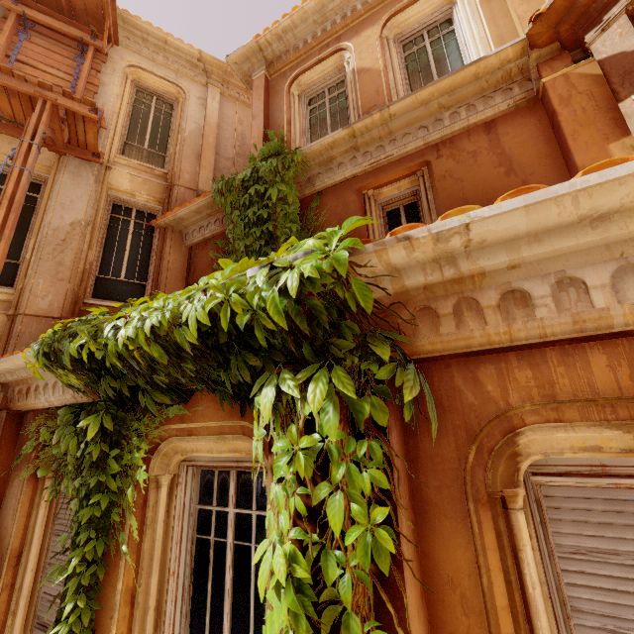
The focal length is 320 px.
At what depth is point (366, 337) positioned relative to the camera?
195 cm

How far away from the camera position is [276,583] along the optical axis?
5.32 ft

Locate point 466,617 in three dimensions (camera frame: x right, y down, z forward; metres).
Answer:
(0.76, 1.53, 1.61)

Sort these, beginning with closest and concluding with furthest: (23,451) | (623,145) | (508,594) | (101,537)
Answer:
1. (508,594)
2. (101,537)
3. (623,145)
4. (23,451)

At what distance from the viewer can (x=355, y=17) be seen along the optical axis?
6742 mm

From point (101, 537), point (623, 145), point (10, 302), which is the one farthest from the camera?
point (10, 302)

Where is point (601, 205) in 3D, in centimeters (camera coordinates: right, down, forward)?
(125, -49, 139)

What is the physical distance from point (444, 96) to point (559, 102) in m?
1.56

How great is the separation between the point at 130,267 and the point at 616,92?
8.69 metres

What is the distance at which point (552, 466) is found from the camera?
1.80m

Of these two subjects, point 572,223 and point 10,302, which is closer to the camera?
point 572,223

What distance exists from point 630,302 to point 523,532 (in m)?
1.29

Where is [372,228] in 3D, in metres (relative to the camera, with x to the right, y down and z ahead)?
(0.97, -1.54, 5.49)

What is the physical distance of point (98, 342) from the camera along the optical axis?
2666mm

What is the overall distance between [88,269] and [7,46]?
5.29 meters

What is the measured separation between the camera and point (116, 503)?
3107mm

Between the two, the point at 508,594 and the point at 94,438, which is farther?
the point at 94,438

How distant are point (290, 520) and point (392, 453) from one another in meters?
0.66

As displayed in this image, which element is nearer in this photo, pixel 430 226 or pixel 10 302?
pixel 430 226

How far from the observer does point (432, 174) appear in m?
5.07

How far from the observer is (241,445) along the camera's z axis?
8.98ft

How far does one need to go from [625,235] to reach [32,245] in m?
8.58

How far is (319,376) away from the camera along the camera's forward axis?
1866 millimetres
